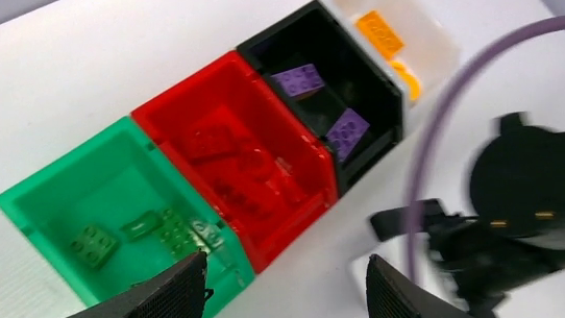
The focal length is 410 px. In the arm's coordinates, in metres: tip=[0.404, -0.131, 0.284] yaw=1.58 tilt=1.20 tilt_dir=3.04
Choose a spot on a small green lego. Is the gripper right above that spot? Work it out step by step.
Small green lego: at (95, 246)
Where the gripper would land: (222, 309)
Gap right in the picture: about -0.117 m
Gap up in the picture: about 0.051 m
Picture right, in the arm's axes = (cos(yaw), sin(yaw)) = (cos(1.58), sin(1.58)) = (-0.009, 1.000)
Picture up, in the arm's axes = (-sin(yaw), cos(yaw)) = (-1.000, -0.009)
Move = gap right * picture right + gap up * picture up = -0.117 * (-0.009, 1.000) + 0.051 * (-1.000, -0.009) = (-0.050, -0.117) m
Goal = tip + move = (0.404, -0.131) + (-0.050, -0.117) = (0.354, -0.248) m
Distance to move = sqrt((-0.050)^2 + (-0.117)^2) = 0.127 m
Lined up (within 0.02 m)? 0.127 >= 0.02, so no
